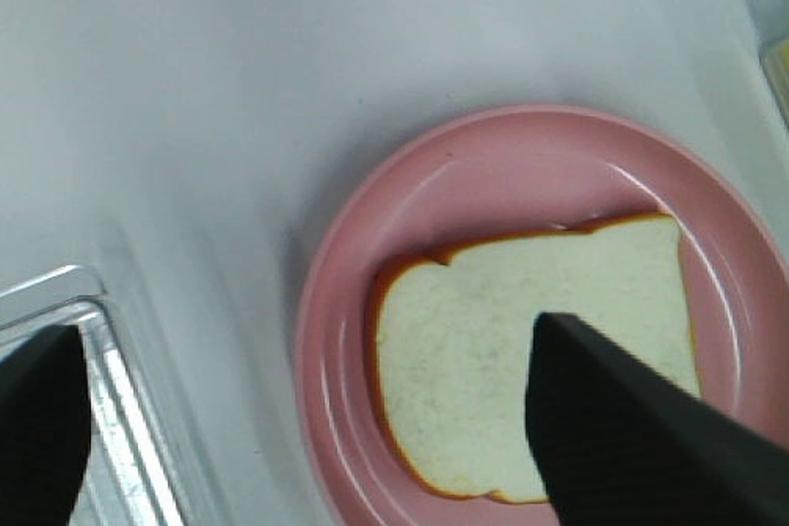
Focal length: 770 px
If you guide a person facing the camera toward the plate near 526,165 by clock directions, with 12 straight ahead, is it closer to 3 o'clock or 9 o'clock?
9 o'clock
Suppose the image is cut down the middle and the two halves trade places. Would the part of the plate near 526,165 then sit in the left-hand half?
yes
